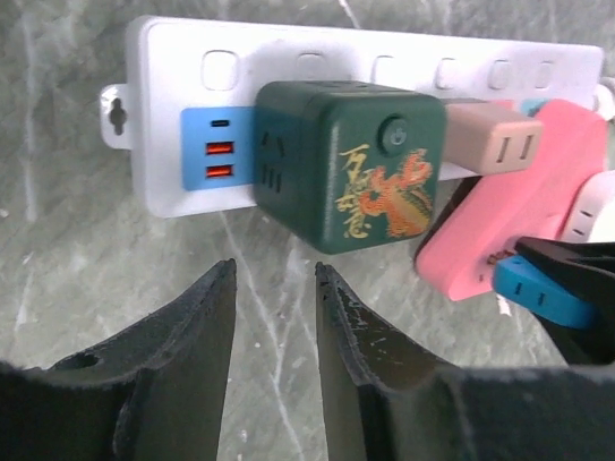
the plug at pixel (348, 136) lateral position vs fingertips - 2.3 cm right
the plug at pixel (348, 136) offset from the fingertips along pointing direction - 4.1 cm
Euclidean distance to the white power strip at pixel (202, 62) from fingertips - 9.0 cm
